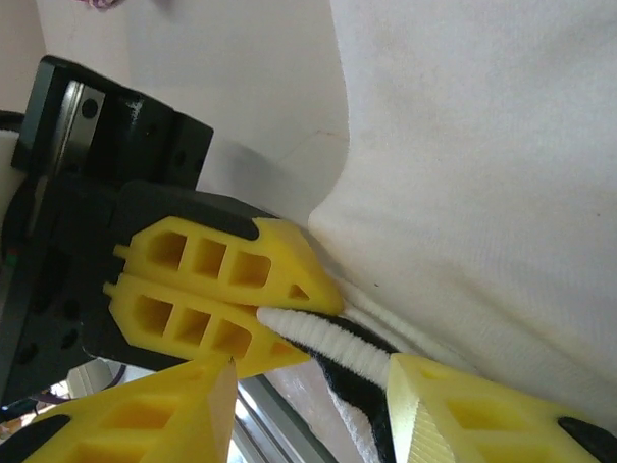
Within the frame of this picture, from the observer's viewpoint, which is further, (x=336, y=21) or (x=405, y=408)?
(x=336, y=21)

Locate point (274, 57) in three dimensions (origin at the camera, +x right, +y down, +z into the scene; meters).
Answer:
(-0.013, -0.066, 0.151)

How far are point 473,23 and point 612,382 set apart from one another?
85 millimetres

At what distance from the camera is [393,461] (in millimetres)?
100

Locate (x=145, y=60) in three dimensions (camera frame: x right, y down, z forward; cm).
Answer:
(-10.7, -11.2, 25.9)

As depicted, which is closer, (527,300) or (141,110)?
(527,300)

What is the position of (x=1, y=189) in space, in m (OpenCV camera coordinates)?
(-0.087, -0.012, 0.112)

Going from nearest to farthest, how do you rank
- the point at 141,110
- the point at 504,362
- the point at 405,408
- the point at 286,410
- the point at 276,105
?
the point at 405,408 < the point at 504,362 < the point at 141,110 < the point at 276,105 < the point at 286,410

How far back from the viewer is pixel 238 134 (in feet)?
0.613

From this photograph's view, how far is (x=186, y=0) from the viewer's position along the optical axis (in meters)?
0.197

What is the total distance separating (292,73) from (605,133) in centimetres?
10.1

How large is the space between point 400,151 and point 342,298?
4.8 centimetres

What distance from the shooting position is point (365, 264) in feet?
0.447

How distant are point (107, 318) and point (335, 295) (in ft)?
0.217

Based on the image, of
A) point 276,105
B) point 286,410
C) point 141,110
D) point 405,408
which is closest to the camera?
point 405,408

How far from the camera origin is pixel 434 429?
0.203 ft

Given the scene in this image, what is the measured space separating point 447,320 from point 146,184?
0.094 m

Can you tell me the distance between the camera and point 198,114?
0.216 m

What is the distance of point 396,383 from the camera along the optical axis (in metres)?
0.086

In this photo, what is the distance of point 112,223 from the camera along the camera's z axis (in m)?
0.110

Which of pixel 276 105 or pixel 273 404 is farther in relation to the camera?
pixel 273 404

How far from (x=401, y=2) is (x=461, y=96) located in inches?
1.21

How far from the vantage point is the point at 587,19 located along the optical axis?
74 mm
